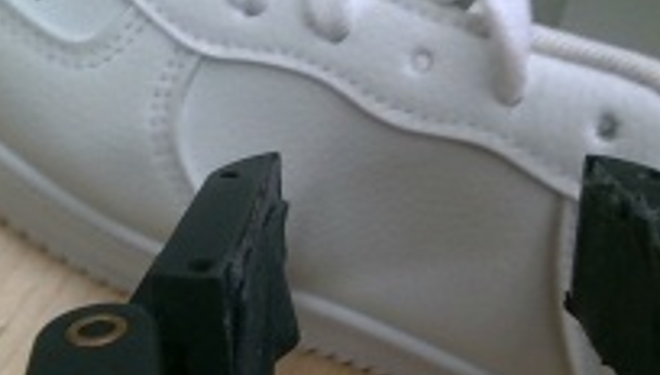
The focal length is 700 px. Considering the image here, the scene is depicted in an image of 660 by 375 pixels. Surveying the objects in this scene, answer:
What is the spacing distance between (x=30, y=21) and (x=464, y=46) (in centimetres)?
8.1

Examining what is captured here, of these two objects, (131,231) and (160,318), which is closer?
(160,318)

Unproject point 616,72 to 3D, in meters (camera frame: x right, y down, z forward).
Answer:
(0.044, -0.018, 0.106)

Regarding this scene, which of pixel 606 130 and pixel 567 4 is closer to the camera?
pixel 606 130

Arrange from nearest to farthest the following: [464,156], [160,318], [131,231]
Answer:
1. [160,318]
2. [464,156]
3. [131,231]

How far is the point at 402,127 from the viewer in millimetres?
122

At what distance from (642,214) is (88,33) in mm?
102

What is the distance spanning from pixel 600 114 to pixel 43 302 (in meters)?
0.126

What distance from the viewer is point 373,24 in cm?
12.1

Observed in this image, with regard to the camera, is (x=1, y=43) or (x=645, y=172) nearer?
(x=645, y=172)

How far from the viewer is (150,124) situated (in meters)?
0.134

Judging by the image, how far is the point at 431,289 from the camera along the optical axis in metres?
0.141

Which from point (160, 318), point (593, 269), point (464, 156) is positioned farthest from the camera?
point (464, 156)

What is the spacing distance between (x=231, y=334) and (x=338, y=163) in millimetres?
56

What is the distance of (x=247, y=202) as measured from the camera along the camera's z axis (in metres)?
0.091

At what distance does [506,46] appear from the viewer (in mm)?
112

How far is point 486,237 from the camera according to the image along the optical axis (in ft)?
0.415

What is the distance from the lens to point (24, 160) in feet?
0.479

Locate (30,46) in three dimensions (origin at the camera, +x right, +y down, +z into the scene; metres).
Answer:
(-0.057, -0.027, 0.135)

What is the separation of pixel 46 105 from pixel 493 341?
0.101 metres

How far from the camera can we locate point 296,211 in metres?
0.127

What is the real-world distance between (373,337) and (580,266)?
0.211ft

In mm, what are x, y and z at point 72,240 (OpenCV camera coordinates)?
(-57, 12, 157)
